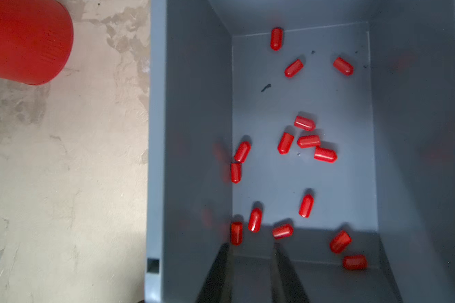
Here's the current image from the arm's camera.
1. Tell me how far the end effector's fingertips are from the bin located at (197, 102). A rough figure will do.
10 centimeters
